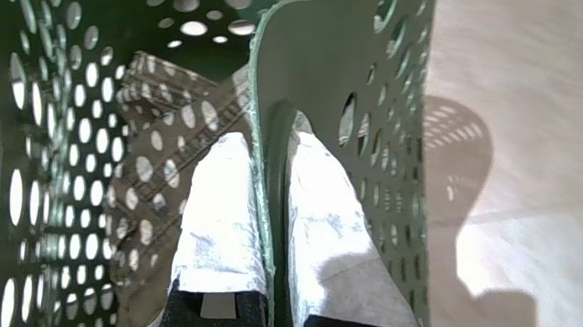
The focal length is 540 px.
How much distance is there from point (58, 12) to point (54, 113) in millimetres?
41

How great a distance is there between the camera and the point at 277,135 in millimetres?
114

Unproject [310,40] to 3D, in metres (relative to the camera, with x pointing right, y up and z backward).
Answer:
(0.004, 0.028, -0.127)

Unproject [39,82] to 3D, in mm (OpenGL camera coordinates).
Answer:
(-98, 32, -200)

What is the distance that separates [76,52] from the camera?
223 millimetres

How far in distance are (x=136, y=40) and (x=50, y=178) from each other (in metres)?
0.083

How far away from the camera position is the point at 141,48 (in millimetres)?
262

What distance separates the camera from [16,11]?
18.1 cm

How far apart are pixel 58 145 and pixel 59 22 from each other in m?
0.051

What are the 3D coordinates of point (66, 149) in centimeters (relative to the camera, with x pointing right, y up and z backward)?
(-9.9, 0.6, -22.7)

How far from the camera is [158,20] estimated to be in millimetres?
257

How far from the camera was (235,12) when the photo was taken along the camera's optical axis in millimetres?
276

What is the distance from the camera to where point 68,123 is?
0.747ft

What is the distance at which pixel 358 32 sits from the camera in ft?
0.511

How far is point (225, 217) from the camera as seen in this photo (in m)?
0.101
